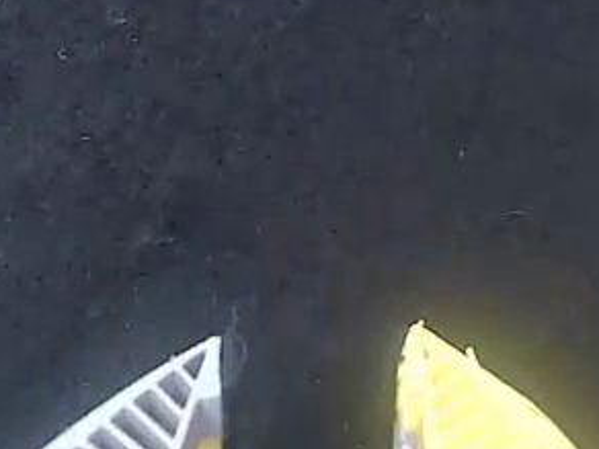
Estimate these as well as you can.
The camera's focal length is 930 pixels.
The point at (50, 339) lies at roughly 0.158 m from the camera.
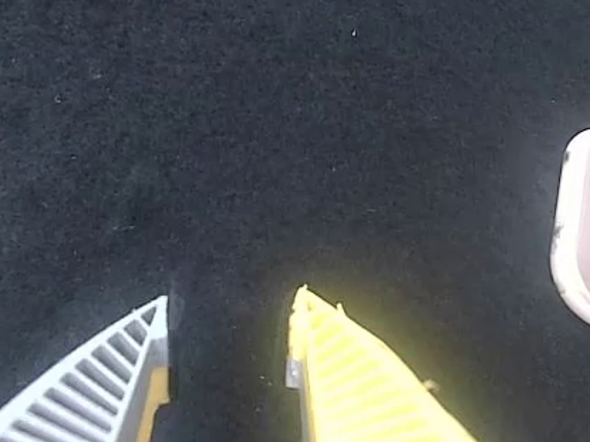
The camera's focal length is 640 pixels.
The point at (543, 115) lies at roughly 0.220 m from the camera.
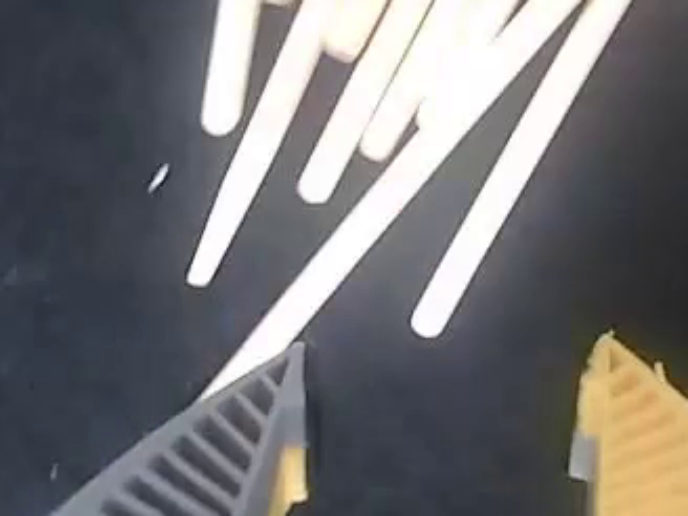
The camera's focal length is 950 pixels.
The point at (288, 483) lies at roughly 0.122 m from the camera.
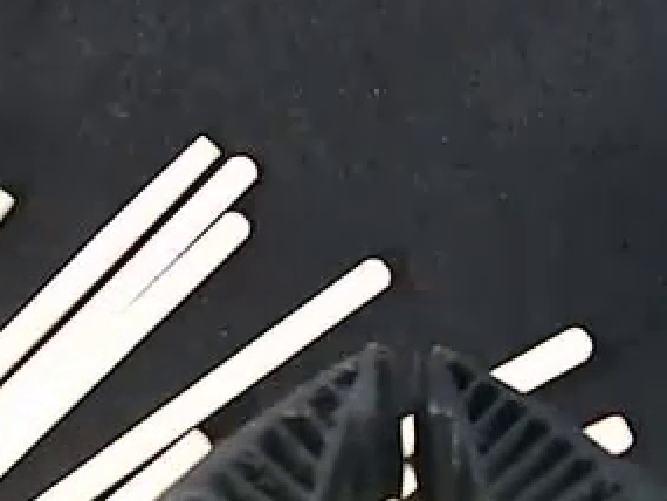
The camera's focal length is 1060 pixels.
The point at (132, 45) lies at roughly 0.205 m from the camera.
